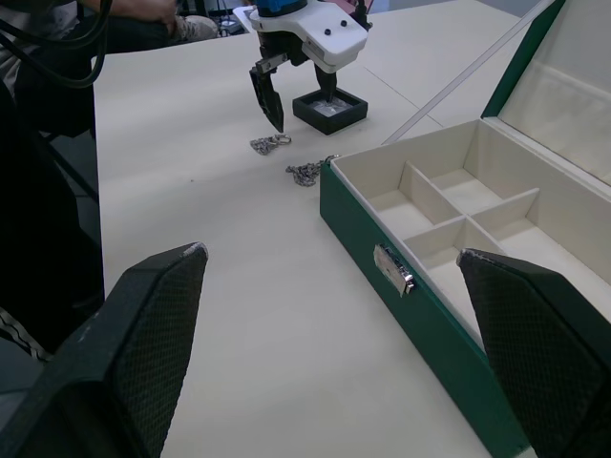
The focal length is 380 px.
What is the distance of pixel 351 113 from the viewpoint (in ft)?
1.474

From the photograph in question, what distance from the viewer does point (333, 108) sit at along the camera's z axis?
46.8 centimetres

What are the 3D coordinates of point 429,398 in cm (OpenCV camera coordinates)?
(7.6, 10.5, 22.7)

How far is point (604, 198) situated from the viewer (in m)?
0.266

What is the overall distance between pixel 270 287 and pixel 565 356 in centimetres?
23.6

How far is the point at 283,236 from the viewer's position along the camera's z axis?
12.89 inches

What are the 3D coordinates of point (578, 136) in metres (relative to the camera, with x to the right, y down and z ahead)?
(0.219, -0.073, 0.294)

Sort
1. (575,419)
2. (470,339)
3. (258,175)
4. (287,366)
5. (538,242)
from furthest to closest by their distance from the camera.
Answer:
(258,175), (538,242), (287,366), (470,339), (575,419)

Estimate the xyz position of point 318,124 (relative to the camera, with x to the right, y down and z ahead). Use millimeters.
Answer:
(16, -125, 450)

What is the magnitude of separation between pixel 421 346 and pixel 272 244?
0.474ft

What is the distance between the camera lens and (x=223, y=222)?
1.117ft

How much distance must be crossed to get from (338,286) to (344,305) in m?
0.017

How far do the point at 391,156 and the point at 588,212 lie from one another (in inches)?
6.14

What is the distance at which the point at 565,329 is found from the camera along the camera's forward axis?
0.208ft

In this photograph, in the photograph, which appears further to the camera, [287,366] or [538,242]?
[538,242]

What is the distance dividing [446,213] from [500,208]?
43mm

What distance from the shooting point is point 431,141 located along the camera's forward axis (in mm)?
338

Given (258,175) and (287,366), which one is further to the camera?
(258,175)

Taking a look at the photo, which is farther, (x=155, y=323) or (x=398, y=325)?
(x=398, y=325)

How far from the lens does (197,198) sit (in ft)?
1.199

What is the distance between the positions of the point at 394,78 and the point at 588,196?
34.7 cm

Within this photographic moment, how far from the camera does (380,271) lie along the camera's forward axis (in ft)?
0.877

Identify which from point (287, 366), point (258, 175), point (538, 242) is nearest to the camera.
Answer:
point (287, 366)
